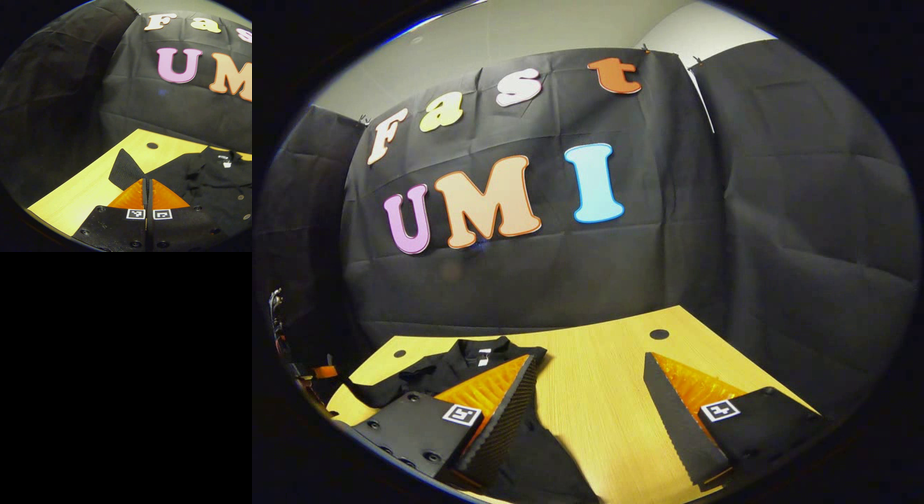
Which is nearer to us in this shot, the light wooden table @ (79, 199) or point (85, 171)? The light wooden table @ (79, 199).
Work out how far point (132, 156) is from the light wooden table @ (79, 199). 0.251 m.
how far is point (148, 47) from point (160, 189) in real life 0.901 m.
